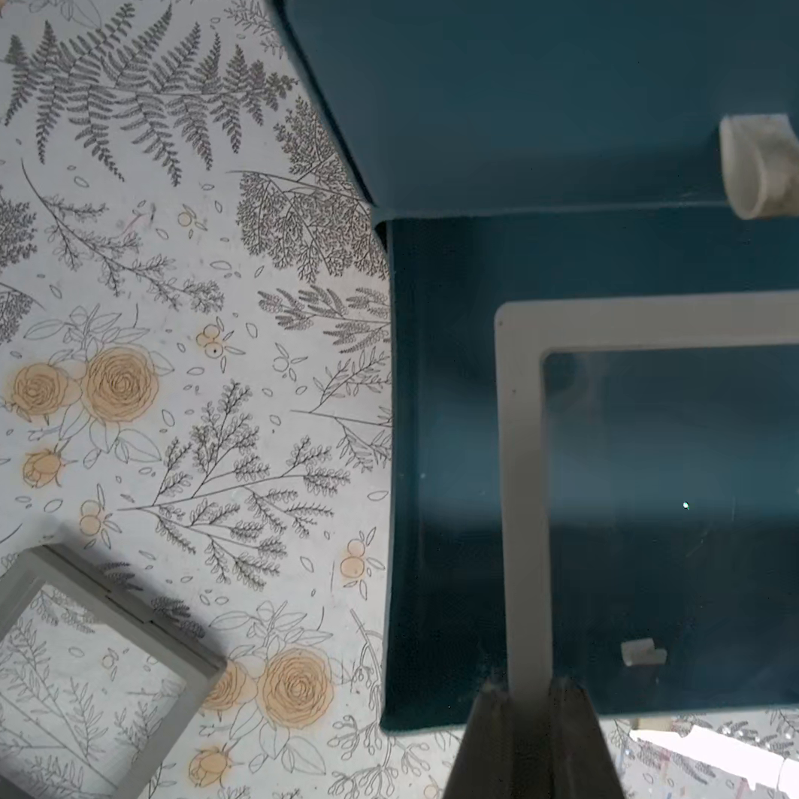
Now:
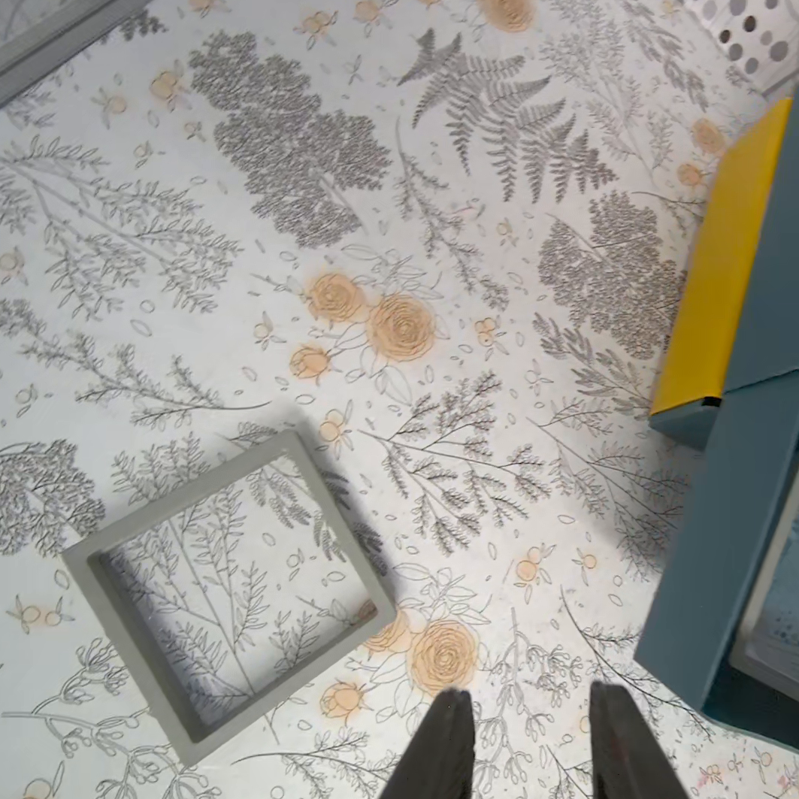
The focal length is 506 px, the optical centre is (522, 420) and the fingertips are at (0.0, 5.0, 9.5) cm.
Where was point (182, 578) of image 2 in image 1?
[13, 720]
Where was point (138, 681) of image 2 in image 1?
out of view
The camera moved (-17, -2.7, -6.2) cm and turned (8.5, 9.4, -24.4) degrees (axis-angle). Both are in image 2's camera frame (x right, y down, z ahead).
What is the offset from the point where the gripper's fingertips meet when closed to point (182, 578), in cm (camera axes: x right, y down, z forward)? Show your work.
Match in image 1: (13, 720)
Lens distortion: small
With the camera's turn undone = (13, 720) rotated by (-8.5, -9.4, 24.4) degrees = (-382, 568)
Shift in x = -382 - 182 = -564 px
Pixels from centre = -382 - 522 = -904 px
Depth = (focal length × move right - pixels from centre × move ahead) / shift = (506 × (-17) - (-904) × (-6.2)) / (-564) = (-8602 - 5604.8) / (-564) = -14206.8 / (-564) = 25.2 cm
Right of the camera ≈ -17.0 cm
Down from the camera ≈ 7.4 cm
Offset = (right, down, depth) - fingertips = (-17.0, 7.4, 25.2) - (0.0, 5.0, 9.5) = (-17.0, 2.4, 15.7) cm
Is that point where the fingertips would close? no
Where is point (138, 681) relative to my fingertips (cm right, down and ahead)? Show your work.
Match in image 1: out of view, so can't triangulate
Depth by eye ≈ 22.9 cm
Right of the camera ≈ -17.5 cm
Down from the camera ≈ 11.1 cm
Offset = (right, down, depth) - fingertips = (-17.5, 11.1, 22.9) - (0.0, 5.0, 9.5) = (-17.5, 6.1, 13.4) cm
Is that point where the fingertips would close? no
